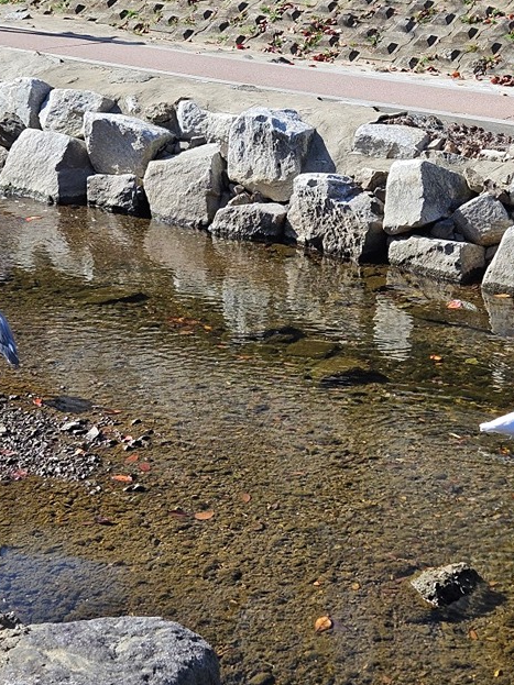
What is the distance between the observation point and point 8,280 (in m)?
8.76

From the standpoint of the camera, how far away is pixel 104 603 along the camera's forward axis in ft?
15.0

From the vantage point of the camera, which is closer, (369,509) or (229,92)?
(369,509)

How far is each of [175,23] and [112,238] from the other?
668 centimetres

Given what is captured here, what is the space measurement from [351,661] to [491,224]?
210 inches

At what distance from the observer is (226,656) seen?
4.26 m

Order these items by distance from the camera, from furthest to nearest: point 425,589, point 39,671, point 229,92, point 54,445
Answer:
point 229,92, point 54,445, point 425,589, point 39,671

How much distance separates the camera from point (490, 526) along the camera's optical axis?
5261 mm

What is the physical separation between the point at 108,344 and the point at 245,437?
1676 millimetres

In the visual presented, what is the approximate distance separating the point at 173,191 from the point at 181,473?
208 inches

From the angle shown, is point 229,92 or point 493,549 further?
point 229,92

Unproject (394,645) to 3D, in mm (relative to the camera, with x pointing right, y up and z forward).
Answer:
(544, -1201, 4381)

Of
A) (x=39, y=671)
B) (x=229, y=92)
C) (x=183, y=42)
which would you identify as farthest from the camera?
(x=183, y=42)

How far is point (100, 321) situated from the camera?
25.9ft

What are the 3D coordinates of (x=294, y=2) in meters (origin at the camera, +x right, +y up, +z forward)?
(0.51, 4.59, 15.19)

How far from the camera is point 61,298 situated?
8.38 m

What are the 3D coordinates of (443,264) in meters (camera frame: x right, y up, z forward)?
(1.49, 0.63, 8.94)

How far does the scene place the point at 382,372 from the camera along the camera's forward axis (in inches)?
279

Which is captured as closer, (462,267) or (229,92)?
(462,267)

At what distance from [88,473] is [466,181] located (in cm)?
481

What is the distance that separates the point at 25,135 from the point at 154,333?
4792 millimetres

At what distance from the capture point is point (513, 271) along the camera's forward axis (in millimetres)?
8589

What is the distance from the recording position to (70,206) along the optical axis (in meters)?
11.3
